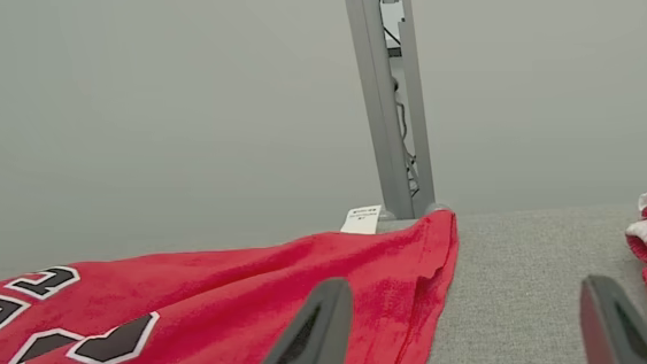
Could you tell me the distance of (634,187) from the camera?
2.124ft

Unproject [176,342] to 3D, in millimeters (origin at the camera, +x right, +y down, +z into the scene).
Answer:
(-71, 79, 296)

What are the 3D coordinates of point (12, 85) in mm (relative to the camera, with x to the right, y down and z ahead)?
(-359, -110, 778)

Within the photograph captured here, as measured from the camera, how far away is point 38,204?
841 millimetres

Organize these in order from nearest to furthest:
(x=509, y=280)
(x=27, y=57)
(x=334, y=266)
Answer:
(x=509, y=280)
(x=334, y=266)
(x=27, y=57)

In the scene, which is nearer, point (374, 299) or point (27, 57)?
point (374, 299)

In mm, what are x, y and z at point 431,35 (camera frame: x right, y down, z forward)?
(120, -165, 646)

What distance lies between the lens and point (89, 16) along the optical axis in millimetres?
721

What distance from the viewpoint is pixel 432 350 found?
26.3cm

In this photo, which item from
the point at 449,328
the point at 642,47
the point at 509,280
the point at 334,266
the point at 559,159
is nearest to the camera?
the point at 449,328

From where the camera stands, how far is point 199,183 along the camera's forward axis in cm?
77.5

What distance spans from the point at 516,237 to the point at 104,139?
576 millimetres

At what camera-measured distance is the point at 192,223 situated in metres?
0.800

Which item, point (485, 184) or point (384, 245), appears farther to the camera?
point (485, 184)

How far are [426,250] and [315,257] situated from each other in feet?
0.224

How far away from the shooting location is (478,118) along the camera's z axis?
0.669 m

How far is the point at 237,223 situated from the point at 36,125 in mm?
262

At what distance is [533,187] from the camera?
68.3 centimetres

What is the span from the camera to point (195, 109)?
73.7cm

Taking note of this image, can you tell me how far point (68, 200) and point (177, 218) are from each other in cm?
14.1

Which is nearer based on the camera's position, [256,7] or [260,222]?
[256,7]

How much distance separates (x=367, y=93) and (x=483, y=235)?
344 mm

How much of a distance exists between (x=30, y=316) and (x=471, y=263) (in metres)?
0.236
